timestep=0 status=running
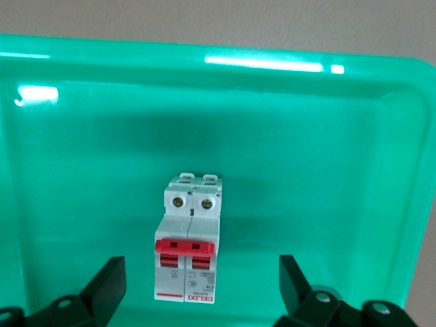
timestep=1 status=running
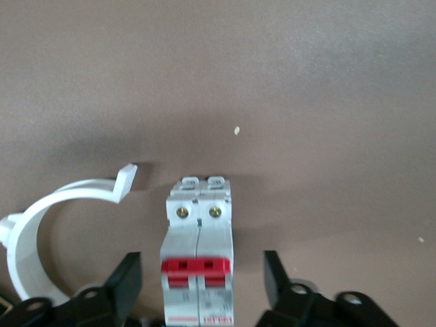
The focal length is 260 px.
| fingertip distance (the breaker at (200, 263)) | 4.2 cm |
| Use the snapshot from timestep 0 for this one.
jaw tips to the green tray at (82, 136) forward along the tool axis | 4.4 cm |
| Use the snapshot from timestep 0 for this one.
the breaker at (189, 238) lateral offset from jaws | 0.6 cm to the left |
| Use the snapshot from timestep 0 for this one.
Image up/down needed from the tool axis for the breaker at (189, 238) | up |
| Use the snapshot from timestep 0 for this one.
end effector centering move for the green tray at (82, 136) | 9.2 cm to the left, 7.6 cm up |
